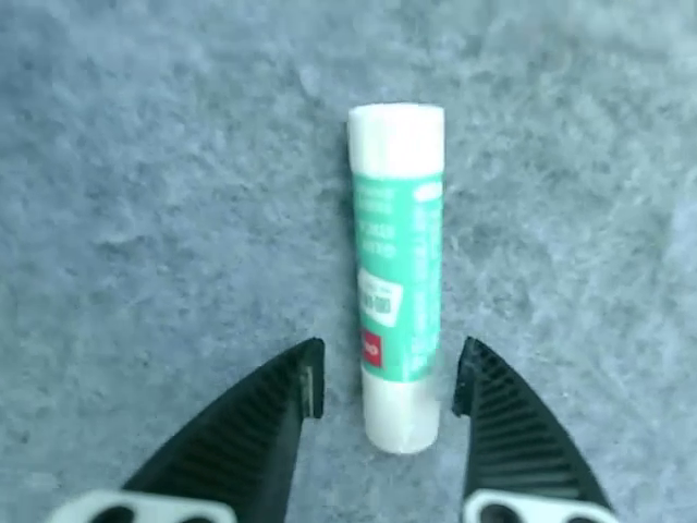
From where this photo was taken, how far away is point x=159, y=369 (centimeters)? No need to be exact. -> Close to 14 centimeters.
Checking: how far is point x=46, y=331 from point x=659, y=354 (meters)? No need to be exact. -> About 0.17 meters, straight-line.
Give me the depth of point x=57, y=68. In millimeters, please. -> Looks like 109 millimeters.
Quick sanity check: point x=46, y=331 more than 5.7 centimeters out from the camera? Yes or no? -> yes
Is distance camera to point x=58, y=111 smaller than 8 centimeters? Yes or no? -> no
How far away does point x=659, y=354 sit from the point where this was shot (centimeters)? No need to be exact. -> Its depth is about 13 centimeters.
